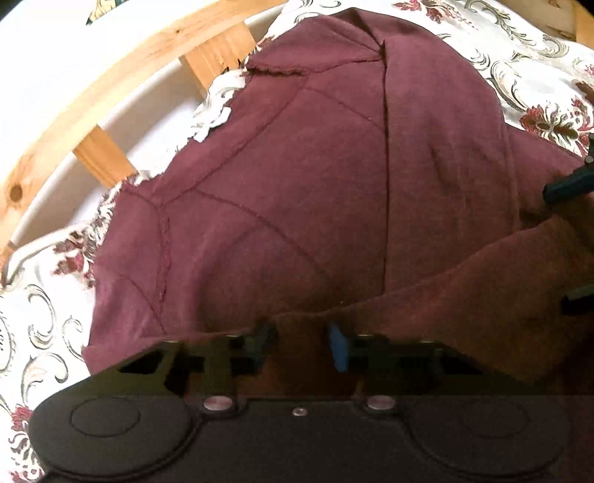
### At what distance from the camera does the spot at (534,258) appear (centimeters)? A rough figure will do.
Its depth is about 12 cm.

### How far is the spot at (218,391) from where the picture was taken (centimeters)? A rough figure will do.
The depth is 6 cm.

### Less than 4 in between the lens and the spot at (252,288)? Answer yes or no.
no

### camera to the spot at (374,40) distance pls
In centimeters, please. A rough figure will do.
Approximately 23 cm.

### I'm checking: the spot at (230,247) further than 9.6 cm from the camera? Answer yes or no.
yes

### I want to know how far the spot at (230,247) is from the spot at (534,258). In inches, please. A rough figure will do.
They're about 8 in apart.

